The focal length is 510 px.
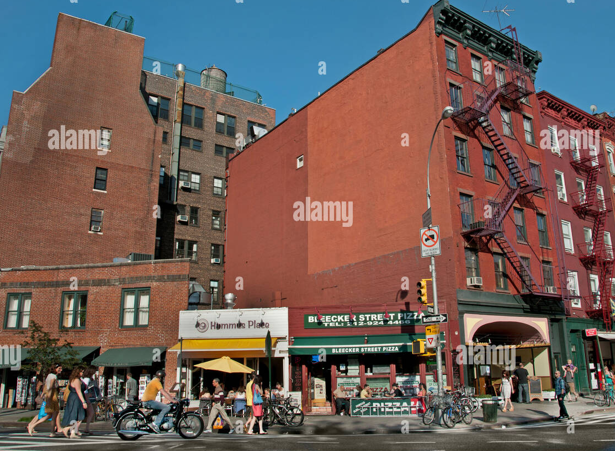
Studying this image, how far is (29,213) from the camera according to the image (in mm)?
35341

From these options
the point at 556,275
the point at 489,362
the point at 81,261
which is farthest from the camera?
the point at 81,261

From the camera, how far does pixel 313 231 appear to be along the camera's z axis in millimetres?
33255

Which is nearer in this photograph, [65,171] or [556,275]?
[556,275]

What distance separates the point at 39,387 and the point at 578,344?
101 feet

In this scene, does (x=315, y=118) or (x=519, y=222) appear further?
(x=315, y=118)

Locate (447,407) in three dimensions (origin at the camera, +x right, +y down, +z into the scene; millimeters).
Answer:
(4799, 6229, 17242)

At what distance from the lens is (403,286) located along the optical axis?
26723mm

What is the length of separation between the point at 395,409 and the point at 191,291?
14.7m

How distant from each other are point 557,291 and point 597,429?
16.9 m

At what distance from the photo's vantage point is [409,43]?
29.9 m

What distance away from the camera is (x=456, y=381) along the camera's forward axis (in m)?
23.2

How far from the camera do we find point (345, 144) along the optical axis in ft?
108

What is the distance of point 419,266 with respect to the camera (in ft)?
85.8

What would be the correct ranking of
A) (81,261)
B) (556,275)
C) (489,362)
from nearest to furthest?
(489,362) < (556,275) < (81,261)

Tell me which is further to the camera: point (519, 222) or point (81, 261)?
point (81, 261)

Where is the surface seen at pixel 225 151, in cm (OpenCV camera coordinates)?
(-797, -719, 5027)

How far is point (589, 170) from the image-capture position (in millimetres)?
36198

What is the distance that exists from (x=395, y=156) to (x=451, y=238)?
6.49 m

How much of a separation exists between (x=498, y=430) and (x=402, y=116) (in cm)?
1869

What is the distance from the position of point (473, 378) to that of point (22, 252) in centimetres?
2922

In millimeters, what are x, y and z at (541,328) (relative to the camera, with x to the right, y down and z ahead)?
(12921, 5661, 27673)

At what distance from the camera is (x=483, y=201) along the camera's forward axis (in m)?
27.5
